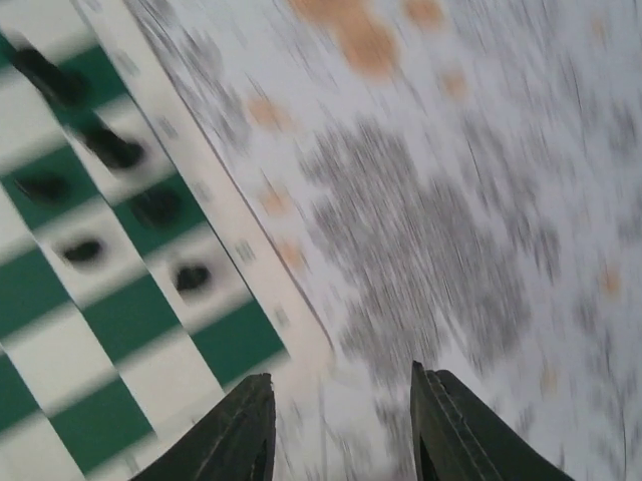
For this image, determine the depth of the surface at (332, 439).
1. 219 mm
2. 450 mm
1.

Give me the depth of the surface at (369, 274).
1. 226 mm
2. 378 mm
1.

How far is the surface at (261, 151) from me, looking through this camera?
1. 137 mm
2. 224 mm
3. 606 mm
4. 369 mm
2.

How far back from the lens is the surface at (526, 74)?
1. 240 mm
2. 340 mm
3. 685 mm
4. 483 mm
1.

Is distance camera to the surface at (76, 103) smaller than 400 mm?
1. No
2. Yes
2.

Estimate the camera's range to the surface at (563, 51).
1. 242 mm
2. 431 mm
1.

